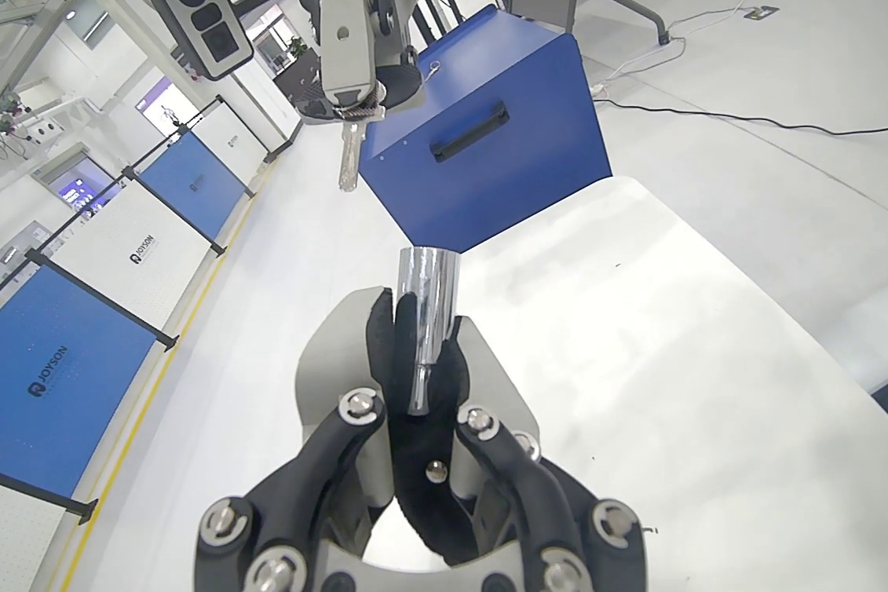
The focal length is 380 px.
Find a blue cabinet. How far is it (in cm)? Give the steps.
Pixel: (493, 127)
Edges: (368, 184), (583, 73)
Size in the image = sqrt((583 - 368)^2 + (184 - 73)^2) = 242 px
Physical size: about 40.3 cm
Distance from the camera = focal length * physical size / size in the image = 380 * 40.3 / 242 = 63.3 cm
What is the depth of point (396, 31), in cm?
17.6
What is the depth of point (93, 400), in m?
2.588
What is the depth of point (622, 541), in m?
0.069
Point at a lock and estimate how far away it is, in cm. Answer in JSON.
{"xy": [427, 314], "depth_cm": 10.9}
